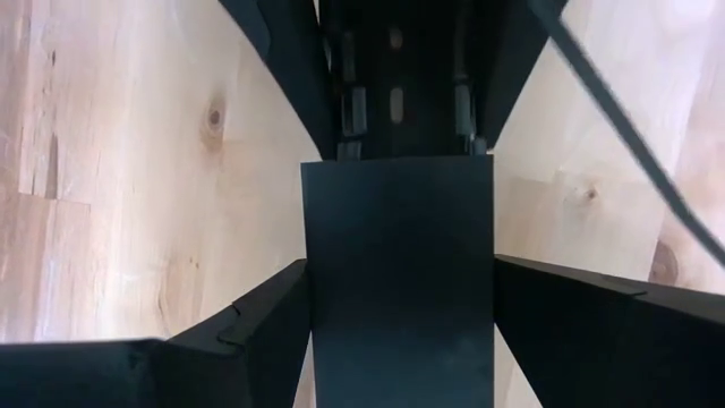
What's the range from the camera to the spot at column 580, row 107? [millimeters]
143 mm
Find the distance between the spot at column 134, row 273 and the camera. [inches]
6.3 in
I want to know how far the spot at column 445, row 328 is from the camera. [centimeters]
9.9 cm
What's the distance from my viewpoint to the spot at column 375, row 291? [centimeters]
9.9 cm
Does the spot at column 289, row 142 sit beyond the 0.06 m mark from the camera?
Yep
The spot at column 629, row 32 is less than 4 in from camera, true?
Nope
